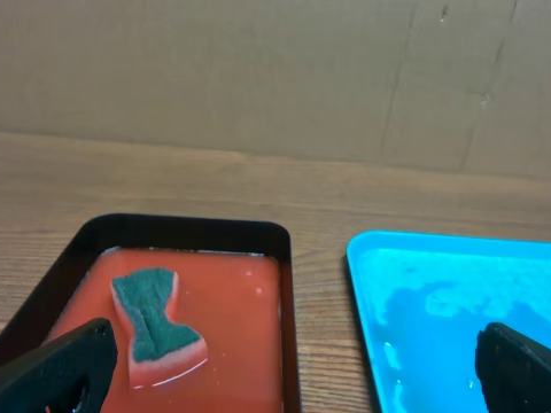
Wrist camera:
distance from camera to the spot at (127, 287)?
Roughly 0.295 m
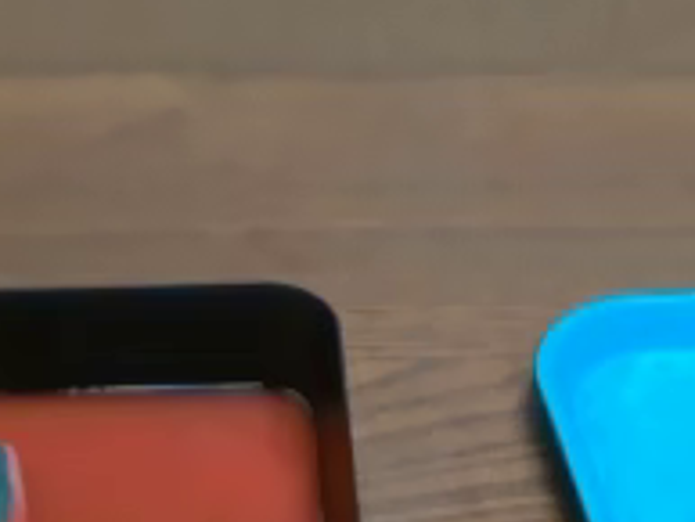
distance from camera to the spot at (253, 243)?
Roughly 0.469 m
